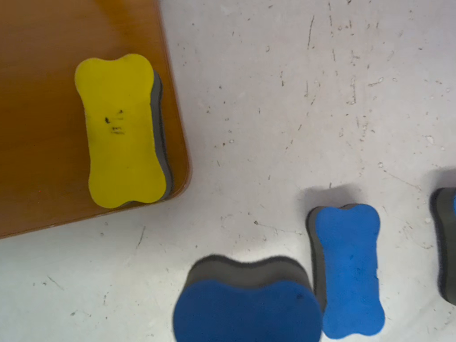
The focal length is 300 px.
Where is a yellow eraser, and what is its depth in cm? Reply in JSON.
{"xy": [117, 85], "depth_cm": 14.9}
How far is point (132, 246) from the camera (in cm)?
18.1
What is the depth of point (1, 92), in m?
0.165
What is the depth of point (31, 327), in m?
0.177
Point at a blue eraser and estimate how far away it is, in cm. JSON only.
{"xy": [342, 230], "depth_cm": 16.9}
